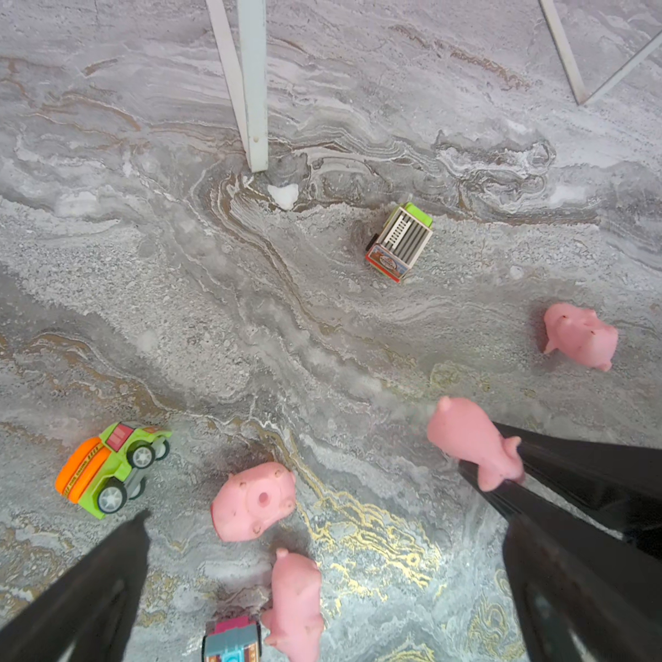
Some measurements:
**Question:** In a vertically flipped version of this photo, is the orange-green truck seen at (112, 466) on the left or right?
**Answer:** Left.

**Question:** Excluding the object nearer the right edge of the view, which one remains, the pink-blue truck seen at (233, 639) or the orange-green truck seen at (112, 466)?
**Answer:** The orange-green truck.

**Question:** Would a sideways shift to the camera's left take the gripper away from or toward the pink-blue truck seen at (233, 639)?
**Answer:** Toward.

